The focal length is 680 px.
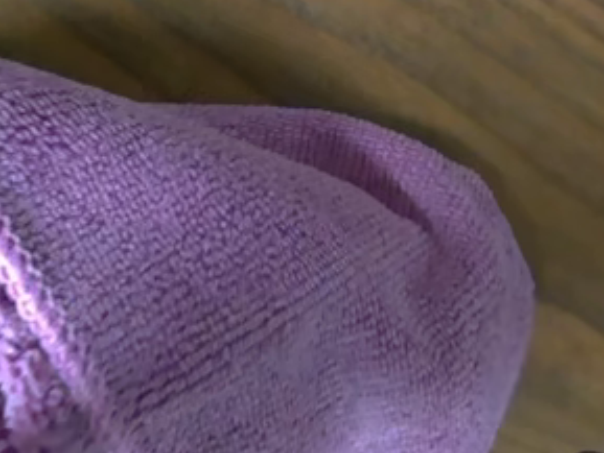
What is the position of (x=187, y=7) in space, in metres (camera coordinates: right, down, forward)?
(-0.027, -0.051, 0.160)

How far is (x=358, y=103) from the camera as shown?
0.16 m

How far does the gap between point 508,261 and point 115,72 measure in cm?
10.0

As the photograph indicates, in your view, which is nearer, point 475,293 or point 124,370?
point 124,370

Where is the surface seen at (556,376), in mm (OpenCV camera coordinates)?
(63, 37, 167)

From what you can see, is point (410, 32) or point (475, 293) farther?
point (410, 32)

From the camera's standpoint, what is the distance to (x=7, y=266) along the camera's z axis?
0.09 meters

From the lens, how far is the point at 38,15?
15.8cm

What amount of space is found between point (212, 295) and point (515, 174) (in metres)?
0.10

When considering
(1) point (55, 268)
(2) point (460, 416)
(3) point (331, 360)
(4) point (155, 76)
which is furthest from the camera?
(4) point (155, 76)

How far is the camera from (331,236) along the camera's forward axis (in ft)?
0.39

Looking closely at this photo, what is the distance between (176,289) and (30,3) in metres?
0.10

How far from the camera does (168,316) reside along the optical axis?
0.307 feet

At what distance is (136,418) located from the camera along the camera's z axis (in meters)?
0.09

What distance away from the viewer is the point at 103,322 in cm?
8.8

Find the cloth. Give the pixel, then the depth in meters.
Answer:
(218, 307), 0.099 meters

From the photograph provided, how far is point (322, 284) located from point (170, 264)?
2.8 cm

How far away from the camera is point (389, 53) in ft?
0.54
